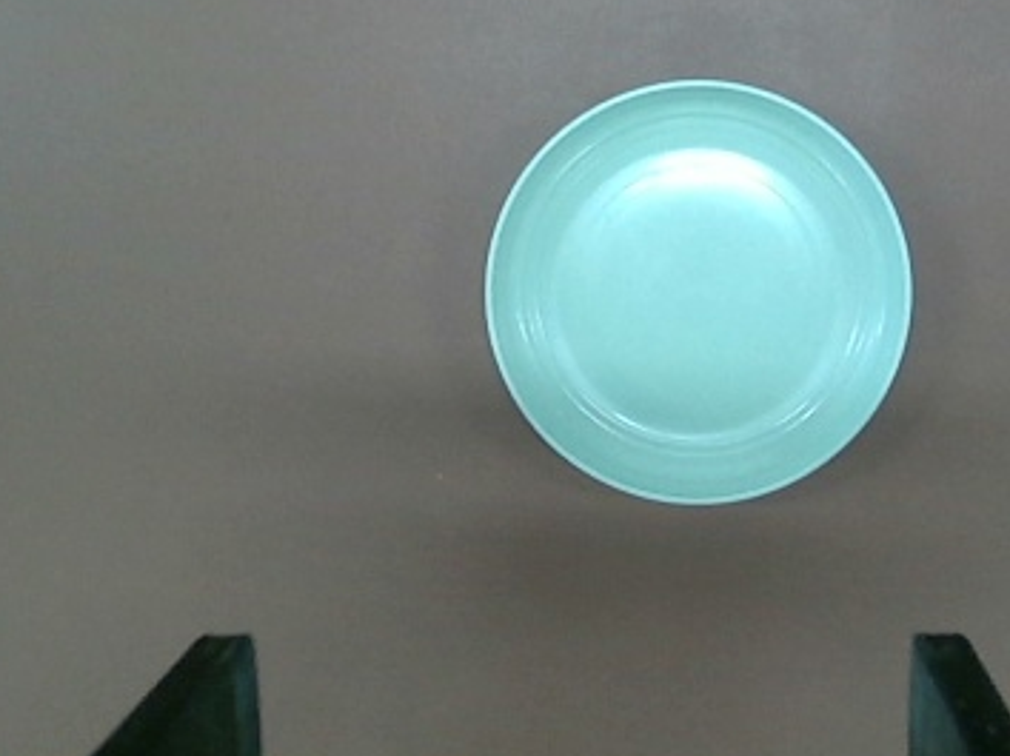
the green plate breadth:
19.7 cm
